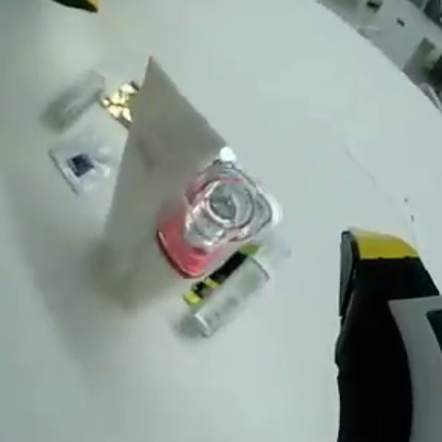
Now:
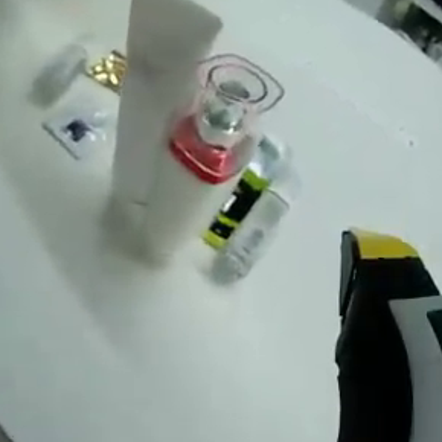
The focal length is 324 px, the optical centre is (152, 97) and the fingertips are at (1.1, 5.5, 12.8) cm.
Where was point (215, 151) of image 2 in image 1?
[194, 254]
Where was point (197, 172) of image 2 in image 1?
[175, 267]
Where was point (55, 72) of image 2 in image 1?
[71, 98]
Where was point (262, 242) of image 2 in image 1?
[235, 308]
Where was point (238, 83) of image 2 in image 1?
[227, 196]
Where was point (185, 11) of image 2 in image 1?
[189, 121]
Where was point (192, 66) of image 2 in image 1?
[187, 173]
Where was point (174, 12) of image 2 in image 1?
[177, 113]
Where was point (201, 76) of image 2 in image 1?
[194, 185]
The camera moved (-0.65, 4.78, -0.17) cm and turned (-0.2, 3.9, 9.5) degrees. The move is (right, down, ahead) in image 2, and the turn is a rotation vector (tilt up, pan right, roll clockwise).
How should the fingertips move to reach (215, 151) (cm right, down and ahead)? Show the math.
Match in image 1: (194, 254)
Lens distortion: too large to triangulate
Depth by eye ≈ 15.0 cm
Right of the camera = (x − centre x) × depth / focal length = (215 − 152) × 15.0 / 324 = 2.9 cm
Down from the camera = (y − centre y) × depth / focal length = (151 − 97) × 15.0 / 324 = 2.5 cm
Offset = (right, down, depth) − fingertips = (2.9, 2.5, 15.0) − (1.1, 5.5, 12.8) = (1.8, -3.0, 2.2) cm
Would closing now pinch that exact spot? no
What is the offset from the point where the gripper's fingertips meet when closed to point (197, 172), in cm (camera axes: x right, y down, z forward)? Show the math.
Match in image 1: (175, 267)
Lens distortion: too large to triangulate
Depth by eye ≈ 15.4 cm
Right of the camera = (x − centre x) × depth / focal length = (197 − 152) × 15.4 / 324 = 2.1 cm
Down from the camera = (y − centre y) × depth / focal length = (172 − 97) × 15.4 / 324 = 3.6 cm
Offset = (right, down, depth) − fingertips = (2.1, 3.6, 15.4) − (1.1, 5.5, 12.8) = (1.0, -1.9, 2.6) cm
Would closing now pinch that exact spot? no
